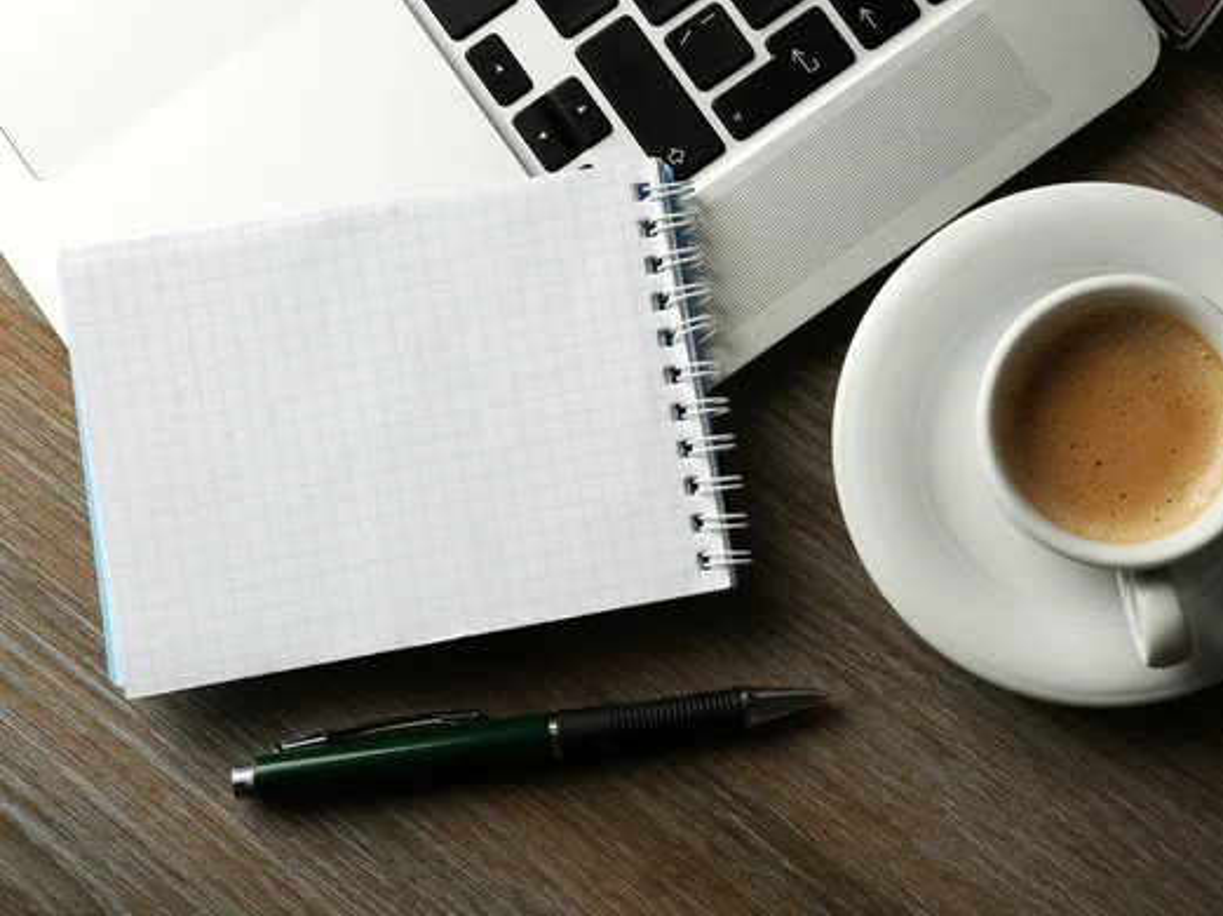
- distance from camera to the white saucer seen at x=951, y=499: 0.506 m
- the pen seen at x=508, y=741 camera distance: 0.517 m
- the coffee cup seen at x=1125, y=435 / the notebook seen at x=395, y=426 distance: 0.169 m
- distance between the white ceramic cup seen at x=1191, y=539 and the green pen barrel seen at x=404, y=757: 0.190 m
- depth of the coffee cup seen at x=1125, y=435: 0.490 m
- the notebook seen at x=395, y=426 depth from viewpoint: 0.514 m
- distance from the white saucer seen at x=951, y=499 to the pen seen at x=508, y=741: 0.119 m
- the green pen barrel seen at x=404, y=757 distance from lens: 0.517 m
